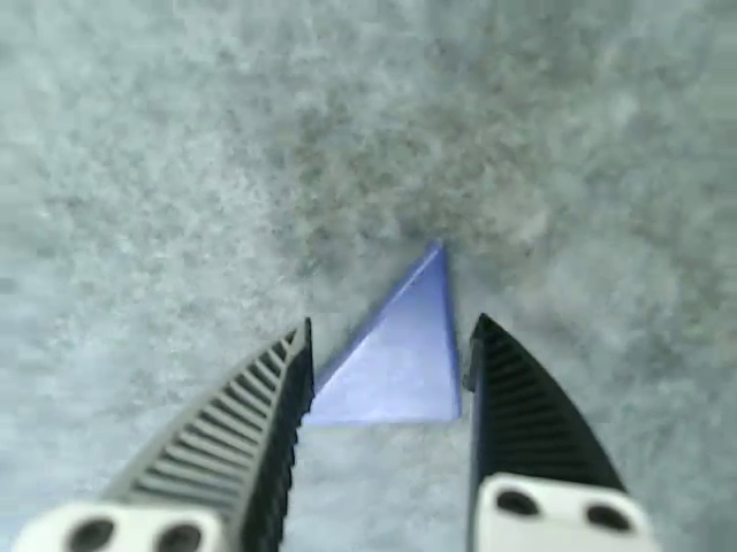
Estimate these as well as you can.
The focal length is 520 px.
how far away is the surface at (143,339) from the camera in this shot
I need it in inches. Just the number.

5.7

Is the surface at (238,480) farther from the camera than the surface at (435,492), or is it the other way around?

surface at (435,492)

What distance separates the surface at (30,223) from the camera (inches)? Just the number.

5.2

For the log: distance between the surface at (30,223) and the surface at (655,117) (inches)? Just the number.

6.0

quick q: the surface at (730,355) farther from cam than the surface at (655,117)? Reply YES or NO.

YES

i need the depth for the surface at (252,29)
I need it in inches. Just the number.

4.4

